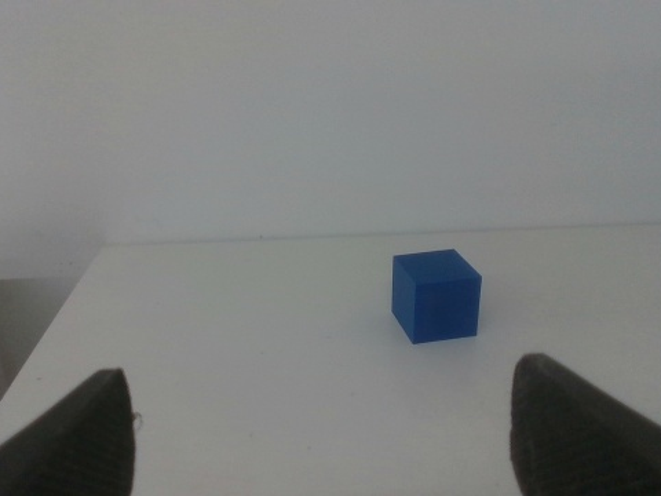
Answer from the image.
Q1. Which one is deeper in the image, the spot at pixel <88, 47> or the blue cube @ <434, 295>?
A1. spot at pixel <88, 47>

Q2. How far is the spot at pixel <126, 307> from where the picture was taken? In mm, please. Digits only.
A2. 529

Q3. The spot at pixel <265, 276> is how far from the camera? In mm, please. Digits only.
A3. 577

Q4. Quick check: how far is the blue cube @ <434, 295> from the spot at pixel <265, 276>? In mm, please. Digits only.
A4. 185

